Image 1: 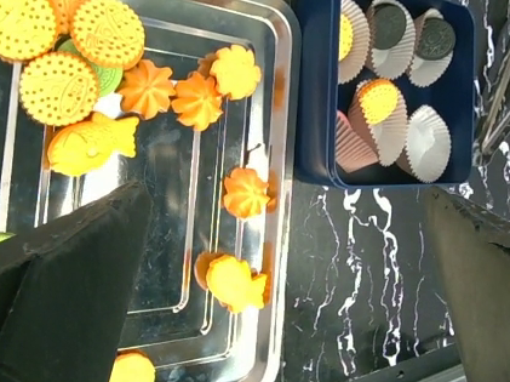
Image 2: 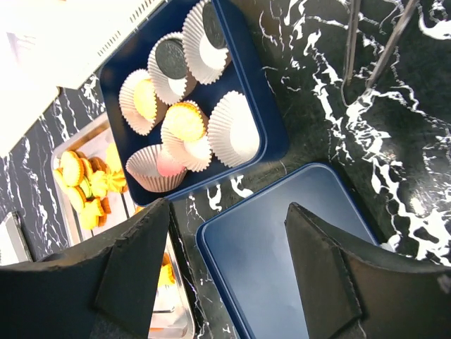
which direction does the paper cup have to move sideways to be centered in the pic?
Right.
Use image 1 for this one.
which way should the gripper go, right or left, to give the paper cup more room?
Left.
